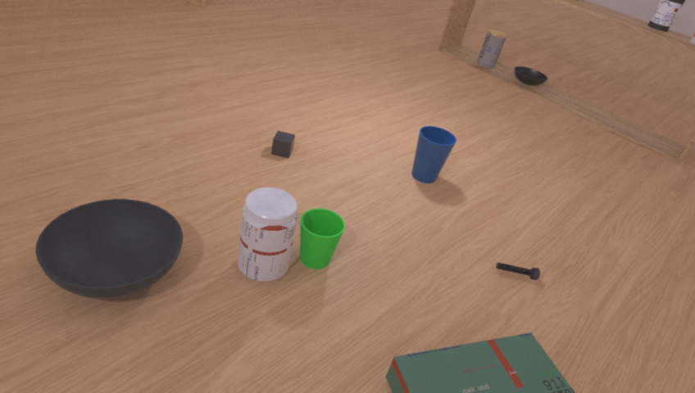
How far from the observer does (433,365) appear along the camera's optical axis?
0.601 meters

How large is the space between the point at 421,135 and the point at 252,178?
1.142ft

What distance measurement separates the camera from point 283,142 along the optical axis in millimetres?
978

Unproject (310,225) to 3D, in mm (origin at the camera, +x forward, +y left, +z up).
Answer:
(765, 59, -46)

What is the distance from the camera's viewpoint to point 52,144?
879mm

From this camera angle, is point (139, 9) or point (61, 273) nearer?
point (61, 273)

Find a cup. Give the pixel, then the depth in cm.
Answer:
[431,153], 97.8 cm

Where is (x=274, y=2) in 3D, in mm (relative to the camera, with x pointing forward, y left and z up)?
(1885, 286, 759)

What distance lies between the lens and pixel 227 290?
68.9cm

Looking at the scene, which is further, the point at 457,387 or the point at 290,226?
the point at 290,226

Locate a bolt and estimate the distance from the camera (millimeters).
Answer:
(516, 269), 837 millimeters

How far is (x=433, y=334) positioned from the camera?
2.295 ft

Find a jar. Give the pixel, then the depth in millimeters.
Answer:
[266,233], 654 millimeters

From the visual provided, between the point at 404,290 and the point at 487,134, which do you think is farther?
the point at 487,134

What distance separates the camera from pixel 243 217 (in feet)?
2.177

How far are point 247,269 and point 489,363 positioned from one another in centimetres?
35.5

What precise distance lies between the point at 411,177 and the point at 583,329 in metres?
0.439

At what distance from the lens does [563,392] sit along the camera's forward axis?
60.8 cm

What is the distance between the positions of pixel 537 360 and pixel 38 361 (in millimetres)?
612

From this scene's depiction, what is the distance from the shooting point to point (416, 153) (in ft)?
3.309

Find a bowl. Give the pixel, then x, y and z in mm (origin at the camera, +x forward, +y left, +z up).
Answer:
(109, 247), at (702, 346, -74)
